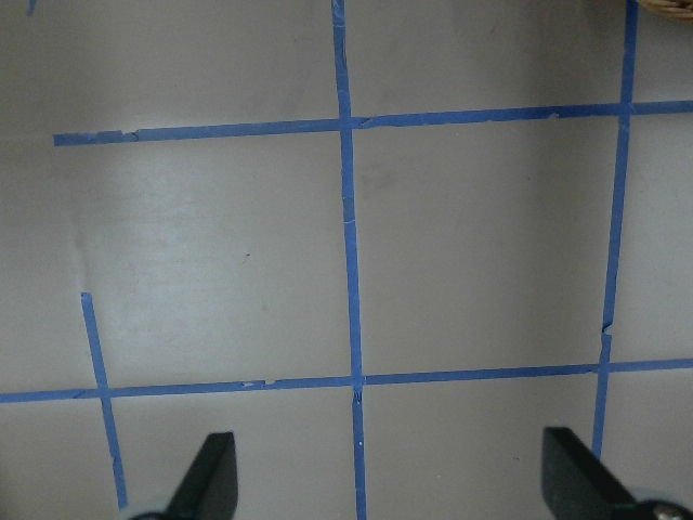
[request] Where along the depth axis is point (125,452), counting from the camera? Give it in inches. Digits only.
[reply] 19.7
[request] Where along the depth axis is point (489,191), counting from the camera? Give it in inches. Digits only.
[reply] 17.2
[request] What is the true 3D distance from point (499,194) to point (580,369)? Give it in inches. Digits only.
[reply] 7.5
